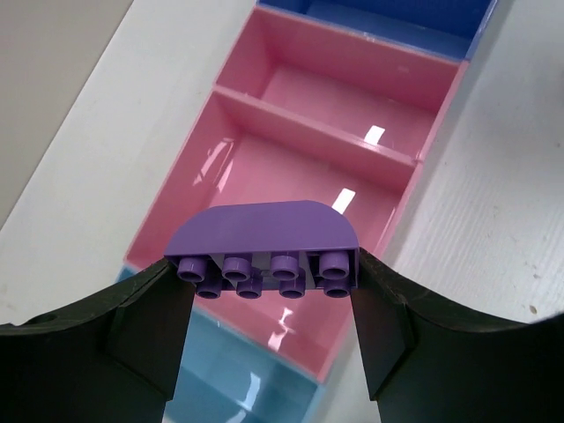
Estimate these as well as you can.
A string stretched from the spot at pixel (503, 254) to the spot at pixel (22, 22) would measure 46 cm.
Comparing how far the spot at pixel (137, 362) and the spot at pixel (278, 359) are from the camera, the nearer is the spot at pixel (137, 362).
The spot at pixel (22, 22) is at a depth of 31 cm.
